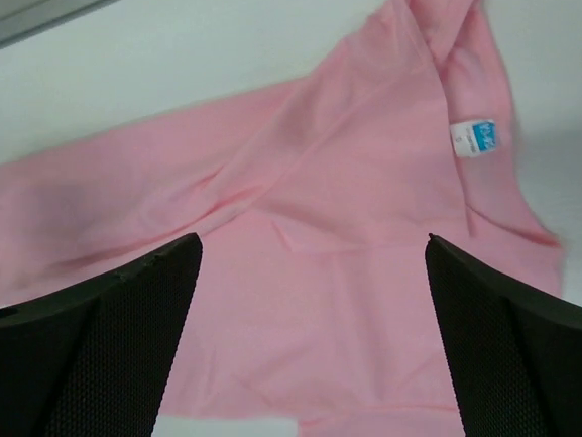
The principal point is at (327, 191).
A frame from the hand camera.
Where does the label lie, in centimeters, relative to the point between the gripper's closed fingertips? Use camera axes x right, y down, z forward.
(10.8, -5.6, 12.7)
